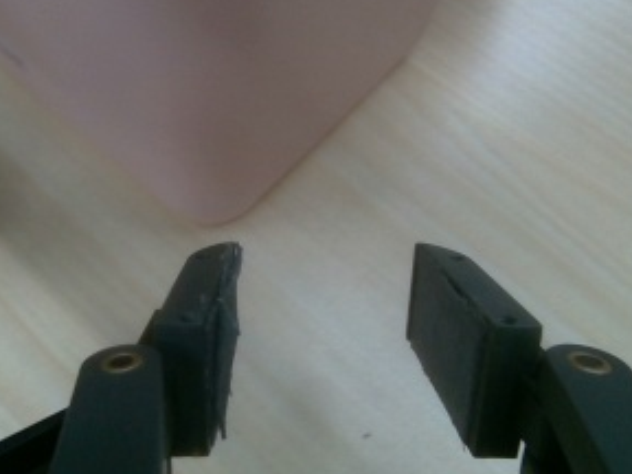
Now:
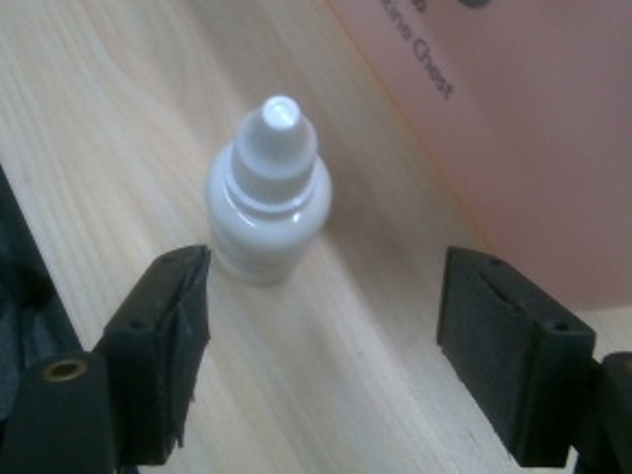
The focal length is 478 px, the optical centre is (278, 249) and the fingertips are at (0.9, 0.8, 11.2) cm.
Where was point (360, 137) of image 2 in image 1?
[2, 126]
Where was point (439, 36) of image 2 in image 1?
out of view
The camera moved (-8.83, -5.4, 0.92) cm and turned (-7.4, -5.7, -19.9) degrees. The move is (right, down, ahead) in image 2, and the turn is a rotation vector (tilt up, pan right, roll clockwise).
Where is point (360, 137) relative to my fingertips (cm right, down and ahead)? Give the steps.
In image 1: (2, 126)
Lens distortion: small
Corrected for the turn = (2, 126) rotated by (7.4, 5.7, 19.9) degrees = (117, -15)
Parallax in x = 117 - 360 = -243 px
Pixels from centre = 117 - 278 = -161 px
Depth = (focal length · move right - pixels from centre · move ahead) / parallax = (478 · (-8.83) - (-161) · 0.92) / (-243) = (-4220.74 - (-148.12)) / (-243) = -4072.62 / (-243) = 16.8 cm
Right of the camera = (x - centre x) · depth / focal length = (360 - 278) · 16.8 / 478 = 2.9 cm
Down from the camera = (y - centre y) · depth / focal length = (137 - 249) · 16.8 / 478 = -3.9 cm
Offset = (right, down, depth) - fingertips = (2.9, -3.9, 16.8) - (0.9, 0.8, 11.2) = (2.0, -4.7, 5.6) cm
Between the fingers? no
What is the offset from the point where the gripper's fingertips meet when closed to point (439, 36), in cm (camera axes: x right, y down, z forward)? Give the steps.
In image 1: out of view, so can't triangulate
Depth ≈ 13.0 cm
Right of the camera = (x - centre x) · depth / focal length = (439 - 278) · 13.0 / 478 = 4.4 cm
Down from the camera = (y - centre y) · depth / focal length = (36 - 249) · 13.0 / 478 = -5.8 cm
Offset = (right, down, depth) - fingertips = (4.4, -5.8, 13.0) - (0.9, 0.8, 11.2) = (3.5, -6.6, 1.8) cm
Between the fingers? no
